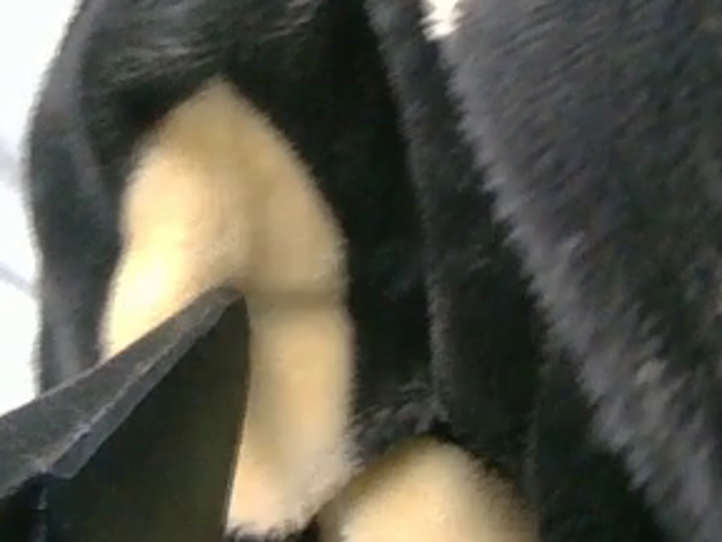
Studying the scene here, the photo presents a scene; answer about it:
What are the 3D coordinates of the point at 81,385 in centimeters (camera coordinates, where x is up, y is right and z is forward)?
(-1.1, -2.7, 11.0)

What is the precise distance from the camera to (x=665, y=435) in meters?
0.083

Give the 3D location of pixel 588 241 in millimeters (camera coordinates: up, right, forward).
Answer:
(2, 18, 86)

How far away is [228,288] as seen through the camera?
0.475 feet

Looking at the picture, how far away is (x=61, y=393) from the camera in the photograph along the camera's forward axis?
10.8 centimetres

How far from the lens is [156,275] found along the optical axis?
0.147m

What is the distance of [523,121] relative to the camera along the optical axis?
0.291 ft

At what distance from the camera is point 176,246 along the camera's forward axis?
14.5 cm

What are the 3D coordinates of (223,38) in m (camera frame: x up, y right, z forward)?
(0.029, -0.017, 0.137)

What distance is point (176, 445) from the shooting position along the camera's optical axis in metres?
0.120

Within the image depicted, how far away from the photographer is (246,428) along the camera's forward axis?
0.145 meters

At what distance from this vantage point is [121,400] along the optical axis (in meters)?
0.105
